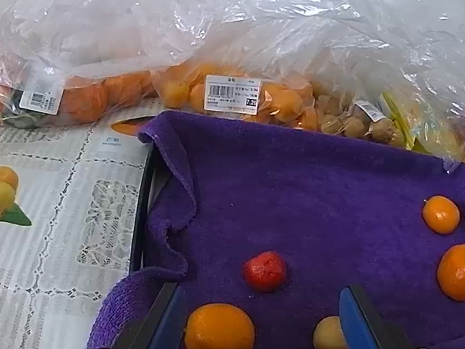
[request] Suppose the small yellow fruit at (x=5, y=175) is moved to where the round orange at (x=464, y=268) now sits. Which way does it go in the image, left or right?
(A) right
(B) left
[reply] A
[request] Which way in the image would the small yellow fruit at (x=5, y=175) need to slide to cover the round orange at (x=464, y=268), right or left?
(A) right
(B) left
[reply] A
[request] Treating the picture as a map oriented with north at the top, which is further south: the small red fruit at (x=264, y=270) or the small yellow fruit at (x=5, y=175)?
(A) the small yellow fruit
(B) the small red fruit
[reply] B
